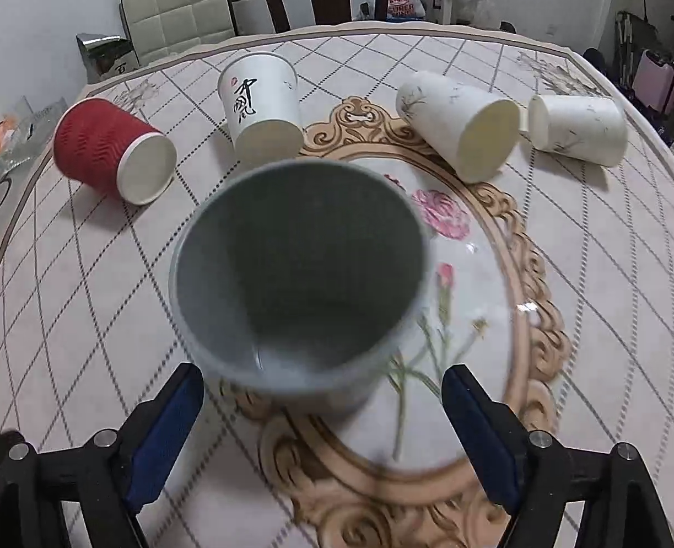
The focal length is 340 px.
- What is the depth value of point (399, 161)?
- 0.259 m
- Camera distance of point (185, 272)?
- 0.106 m
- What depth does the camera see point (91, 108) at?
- 0.215 m
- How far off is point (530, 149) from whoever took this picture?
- 0.268 m
